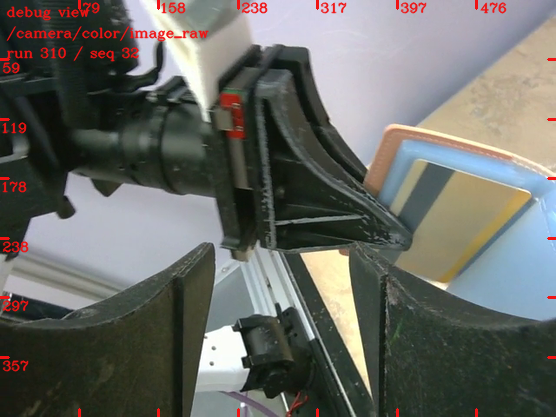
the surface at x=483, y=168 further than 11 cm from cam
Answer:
yes
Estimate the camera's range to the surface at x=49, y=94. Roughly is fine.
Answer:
17 cm
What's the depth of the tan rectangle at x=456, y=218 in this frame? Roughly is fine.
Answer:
18 cm
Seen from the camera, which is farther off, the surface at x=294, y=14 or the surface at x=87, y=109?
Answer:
the surface at x=294, y=14
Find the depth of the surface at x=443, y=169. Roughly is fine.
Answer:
16 cm
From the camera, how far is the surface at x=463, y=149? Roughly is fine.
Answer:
16 cm
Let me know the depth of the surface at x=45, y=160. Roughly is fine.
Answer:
17 cm
